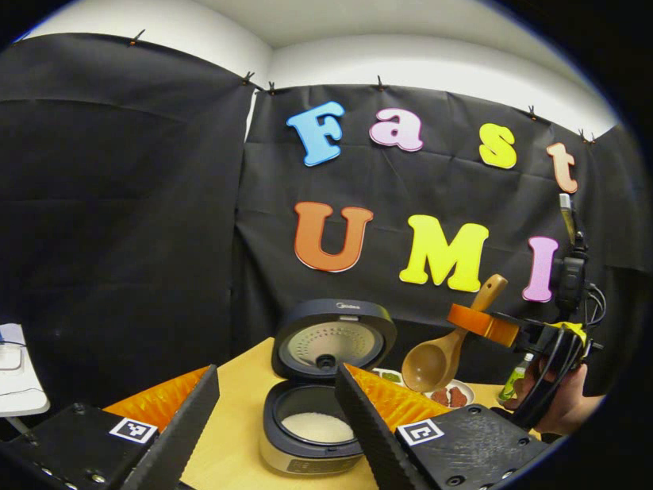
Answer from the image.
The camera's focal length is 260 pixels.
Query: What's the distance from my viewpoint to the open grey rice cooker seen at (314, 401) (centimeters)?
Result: 45.3cm
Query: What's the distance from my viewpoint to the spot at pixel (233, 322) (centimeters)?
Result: 110.2cm
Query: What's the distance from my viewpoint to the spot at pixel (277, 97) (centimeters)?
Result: 109.5cm
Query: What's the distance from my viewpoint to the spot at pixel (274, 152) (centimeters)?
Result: 107.8cm
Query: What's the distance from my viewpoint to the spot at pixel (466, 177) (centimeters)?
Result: 86.9cm
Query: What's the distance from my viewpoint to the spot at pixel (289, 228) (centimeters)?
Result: 105.9cm
